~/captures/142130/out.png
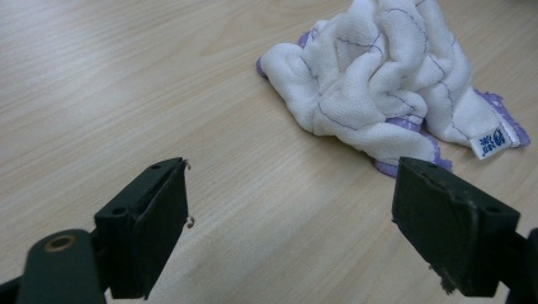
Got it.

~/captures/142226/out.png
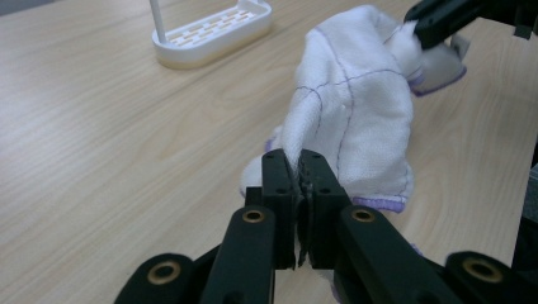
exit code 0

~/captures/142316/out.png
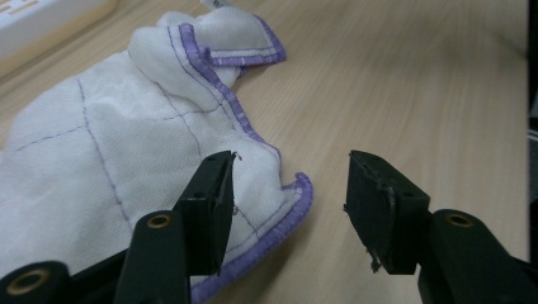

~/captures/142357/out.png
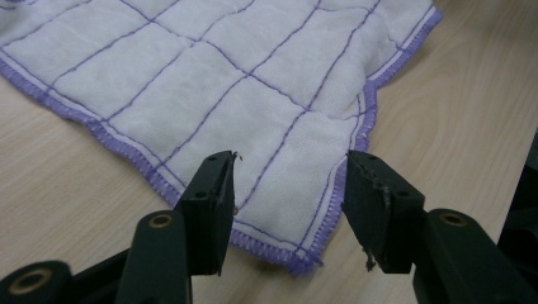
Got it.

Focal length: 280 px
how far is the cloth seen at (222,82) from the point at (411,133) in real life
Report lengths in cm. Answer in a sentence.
They're about 11.7 cm apart.
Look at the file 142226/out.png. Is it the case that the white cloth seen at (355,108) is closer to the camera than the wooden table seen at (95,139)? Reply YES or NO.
YES
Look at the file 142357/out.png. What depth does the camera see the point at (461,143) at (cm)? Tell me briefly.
Estimated at 16.2 cm.
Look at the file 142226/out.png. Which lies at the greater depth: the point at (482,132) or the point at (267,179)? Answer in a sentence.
It would be the point at (482,132).
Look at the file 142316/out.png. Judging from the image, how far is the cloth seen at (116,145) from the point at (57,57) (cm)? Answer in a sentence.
My estimate is 11.9 cm.
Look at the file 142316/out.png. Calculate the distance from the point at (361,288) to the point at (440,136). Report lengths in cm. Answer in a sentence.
The distance is about 11.0 cm.
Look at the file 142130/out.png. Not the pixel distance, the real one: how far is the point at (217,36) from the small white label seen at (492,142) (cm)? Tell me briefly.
19.0 cm or so.
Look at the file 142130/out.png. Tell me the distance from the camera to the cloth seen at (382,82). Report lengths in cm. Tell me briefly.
13.9 cm or so.
